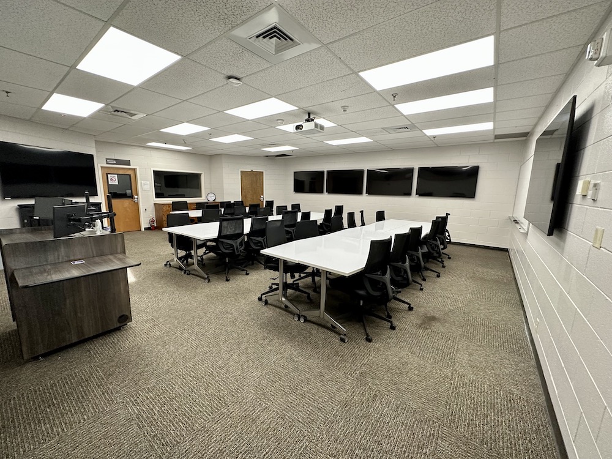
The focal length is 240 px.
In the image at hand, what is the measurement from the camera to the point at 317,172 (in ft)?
29.1

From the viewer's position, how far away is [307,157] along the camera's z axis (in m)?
9.12

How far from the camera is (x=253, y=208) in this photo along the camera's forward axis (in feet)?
23.6

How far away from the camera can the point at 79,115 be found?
4.17 metres

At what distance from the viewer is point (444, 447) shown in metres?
1.42

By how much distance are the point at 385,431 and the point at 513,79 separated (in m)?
3.51

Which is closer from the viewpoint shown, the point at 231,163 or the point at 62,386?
the point at 62,386

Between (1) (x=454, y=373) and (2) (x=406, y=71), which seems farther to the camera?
(2) (x=406, y=71)

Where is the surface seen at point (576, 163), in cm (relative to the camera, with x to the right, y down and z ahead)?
(205, -50, 183)

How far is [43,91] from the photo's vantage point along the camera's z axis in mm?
3121

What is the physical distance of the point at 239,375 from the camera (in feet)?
6.36

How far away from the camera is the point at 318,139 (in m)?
5.95

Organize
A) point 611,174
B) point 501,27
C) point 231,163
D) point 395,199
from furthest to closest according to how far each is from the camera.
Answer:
point 231,163 → point 395,199 → point 501,27 → point 611,174

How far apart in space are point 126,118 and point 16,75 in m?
1.62

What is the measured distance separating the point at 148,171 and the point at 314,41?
761cm

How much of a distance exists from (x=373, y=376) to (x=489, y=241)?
596cm

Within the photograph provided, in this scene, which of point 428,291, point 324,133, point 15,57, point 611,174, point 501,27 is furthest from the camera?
point 324,133

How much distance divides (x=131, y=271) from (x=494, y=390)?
4984 mm

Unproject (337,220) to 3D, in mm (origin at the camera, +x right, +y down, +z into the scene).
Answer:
(668, -188, 5129)

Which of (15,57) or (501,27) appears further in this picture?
(15,57)

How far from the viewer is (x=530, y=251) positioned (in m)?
3.03

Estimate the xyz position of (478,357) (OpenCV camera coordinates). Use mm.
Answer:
(1568, 1157, 2193)

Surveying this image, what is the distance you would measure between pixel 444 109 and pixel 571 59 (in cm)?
146
